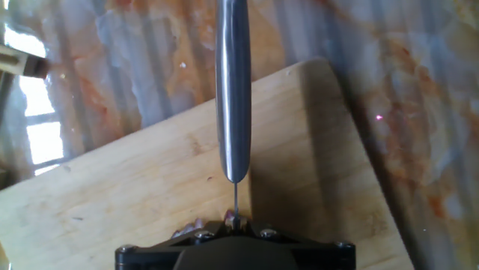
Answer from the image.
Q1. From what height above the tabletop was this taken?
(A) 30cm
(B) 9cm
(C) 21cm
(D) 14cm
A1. A

